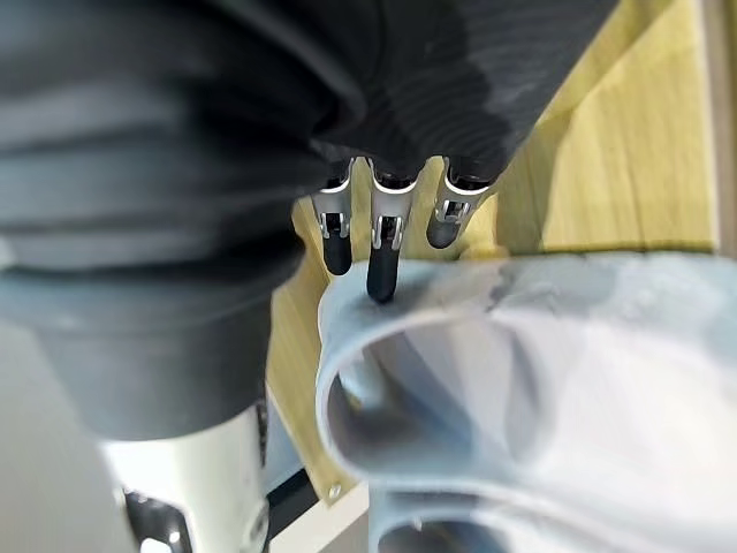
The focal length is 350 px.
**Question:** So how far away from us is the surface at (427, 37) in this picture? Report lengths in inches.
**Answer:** About 1.8 in.

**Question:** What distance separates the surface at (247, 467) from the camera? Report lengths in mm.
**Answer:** About 59 mm.

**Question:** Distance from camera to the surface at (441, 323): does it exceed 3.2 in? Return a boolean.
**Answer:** True

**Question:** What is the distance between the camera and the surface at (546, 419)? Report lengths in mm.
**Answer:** About 134 mm.

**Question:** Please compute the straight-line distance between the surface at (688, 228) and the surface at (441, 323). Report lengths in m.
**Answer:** About 0.081 m.

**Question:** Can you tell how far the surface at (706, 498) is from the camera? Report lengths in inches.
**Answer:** About 4.0 in.

